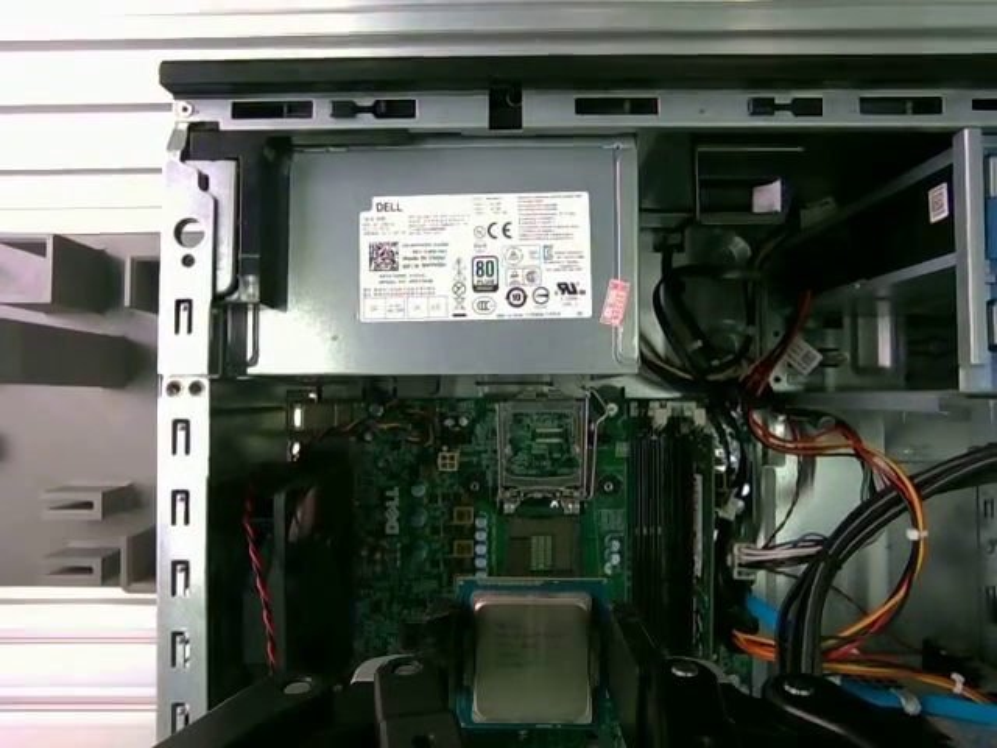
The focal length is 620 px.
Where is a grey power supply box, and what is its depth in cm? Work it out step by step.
Position in the image: (444, 257)
Endpoints: (290, 256), (636, 256)
Span in pixels = 636 − 290 = 346 px
Real span ≈ 11.6 cm
Distance from the camera = focal length × real span ÷ span in pixels = 620 × 11.6 ÷ 346 = 20.8 cm
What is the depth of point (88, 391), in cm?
36.2
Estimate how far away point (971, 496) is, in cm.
35.2
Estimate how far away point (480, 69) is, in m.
0.20
